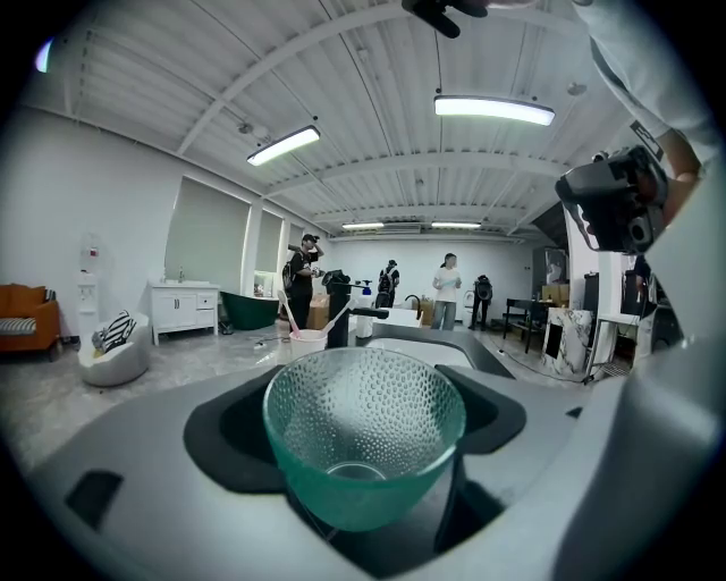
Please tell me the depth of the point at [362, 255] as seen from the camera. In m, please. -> 5.307 m
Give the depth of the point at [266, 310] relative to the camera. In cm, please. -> 297.4 cm
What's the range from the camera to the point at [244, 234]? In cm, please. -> 307.7 cm
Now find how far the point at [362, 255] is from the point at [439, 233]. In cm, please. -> 242.2 cm
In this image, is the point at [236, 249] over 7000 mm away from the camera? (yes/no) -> no
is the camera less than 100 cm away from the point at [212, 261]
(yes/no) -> no
